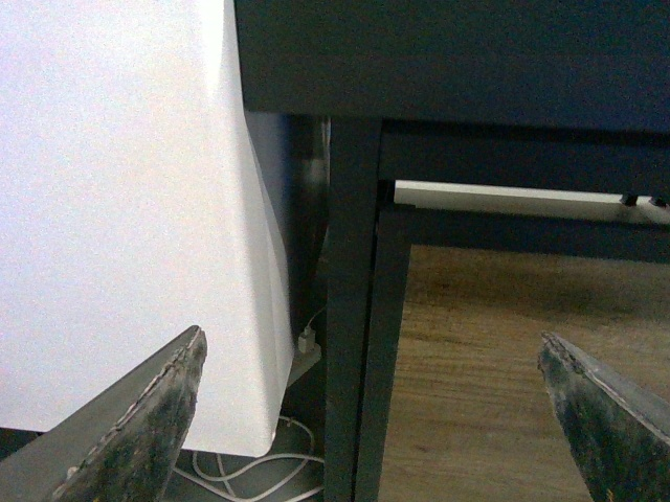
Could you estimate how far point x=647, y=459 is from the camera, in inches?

2.8 inches.

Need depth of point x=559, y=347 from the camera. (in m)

0.093 meters.

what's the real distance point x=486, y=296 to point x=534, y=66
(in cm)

19.0 centimeters.

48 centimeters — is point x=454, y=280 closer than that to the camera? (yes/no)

Yes.

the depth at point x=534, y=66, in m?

0.197 meters.

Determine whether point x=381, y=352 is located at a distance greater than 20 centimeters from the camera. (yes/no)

Yes.

